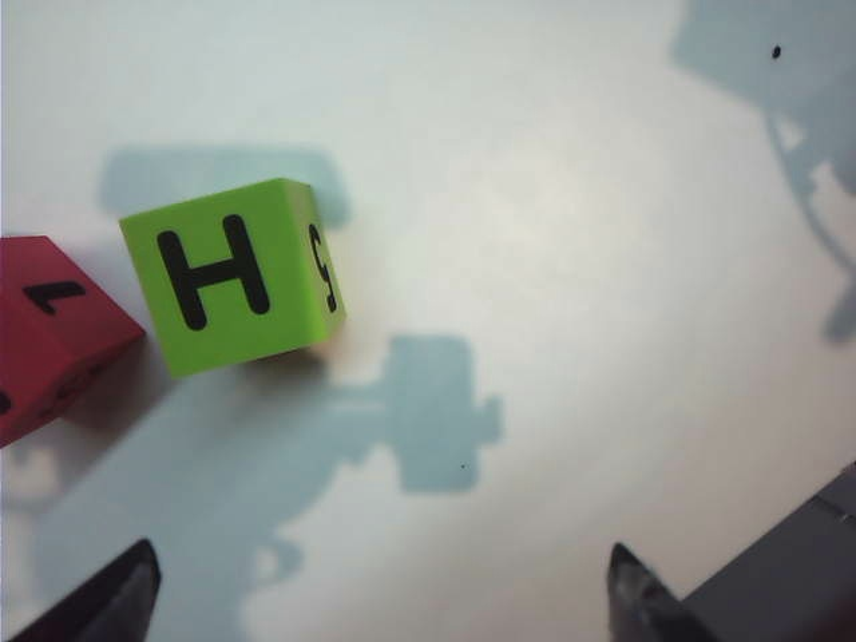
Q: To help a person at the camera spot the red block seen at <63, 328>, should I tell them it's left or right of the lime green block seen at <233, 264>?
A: left
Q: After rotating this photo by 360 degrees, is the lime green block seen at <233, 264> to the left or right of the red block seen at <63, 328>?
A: right
